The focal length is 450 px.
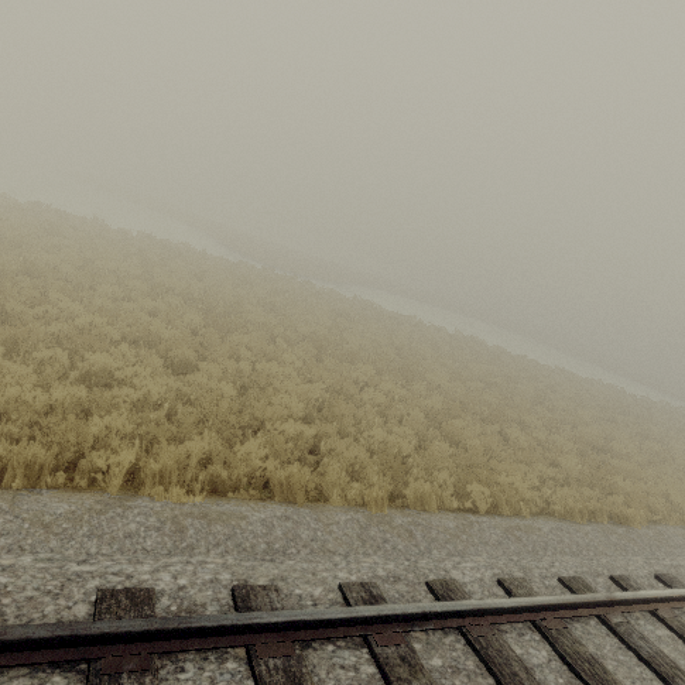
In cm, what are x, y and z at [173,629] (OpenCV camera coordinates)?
(-120, 200, 318)

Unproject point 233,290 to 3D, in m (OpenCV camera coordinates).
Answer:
(-4.64, -2.22, 18.75)

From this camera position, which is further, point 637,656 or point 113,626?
point 637,656

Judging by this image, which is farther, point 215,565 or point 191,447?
point 191,447

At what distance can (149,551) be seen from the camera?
420cm

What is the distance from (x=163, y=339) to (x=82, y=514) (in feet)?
22.3

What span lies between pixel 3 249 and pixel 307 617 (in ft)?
48.8

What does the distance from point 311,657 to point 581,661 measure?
9.34 ft

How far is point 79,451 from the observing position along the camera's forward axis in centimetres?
574

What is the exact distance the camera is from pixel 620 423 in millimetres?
20648

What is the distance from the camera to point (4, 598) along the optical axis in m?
3.14

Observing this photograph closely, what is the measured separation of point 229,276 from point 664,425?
2305 cm

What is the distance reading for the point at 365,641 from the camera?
13.1 feet

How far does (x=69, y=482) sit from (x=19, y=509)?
133 cm

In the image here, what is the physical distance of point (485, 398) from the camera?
15669 mm

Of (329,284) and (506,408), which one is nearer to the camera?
(506,408)

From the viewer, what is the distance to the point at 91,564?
3.72m

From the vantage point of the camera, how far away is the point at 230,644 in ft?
11.2

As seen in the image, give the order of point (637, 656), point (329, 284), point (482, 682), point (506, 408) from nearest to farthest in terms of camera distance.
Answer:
point (482, 682)
point (637, 656)
point (506, 408)
point (329, 284)

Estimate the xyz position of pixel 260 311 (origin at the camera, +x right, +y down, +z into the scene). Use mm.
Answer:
(-3062, -1159, 16446)

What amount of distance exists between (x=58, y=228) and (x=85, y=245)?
2.10 metres

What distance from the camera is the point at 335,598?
4355 millimetres

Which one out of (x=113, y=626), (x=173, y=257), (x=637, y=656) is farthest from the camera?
(x=173, y=257)
